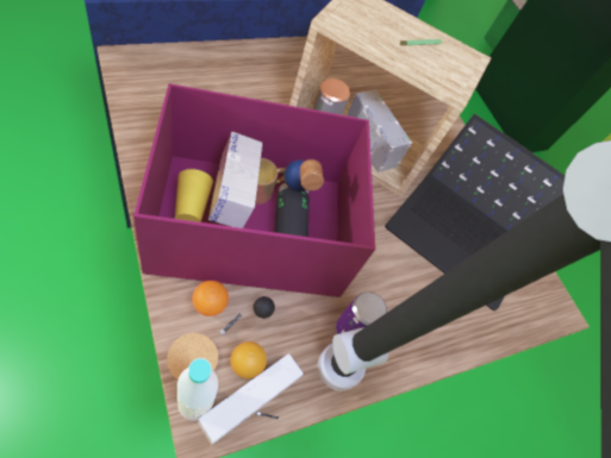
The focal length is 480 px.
**Question:** Is the box at column 249, row 399 nearer the camera than point column 516, row 370, or is it the reverse?
**Answer:** the box at column 249, row 399

**Question:** Is point column 403, row 152 nearer the camera than the can at column 361, row 312, or is it the reverse?
**Answer:** the can at column 361, row 312

**Question:** Is point column 436, row 238 nearer the camera than point column 597, row 194, or is it the reverse?
**Answer:** point column 597, row 194

**Question:** Is point column 374, row 352 nearer the camera than point column 318, row 231, or is it the reverse?
**Answer:** point column 374, row 352

**Question:** What is the distance between the camera and point column 20, row 352 (centimetres)?
**Answer:** 167.7 cm

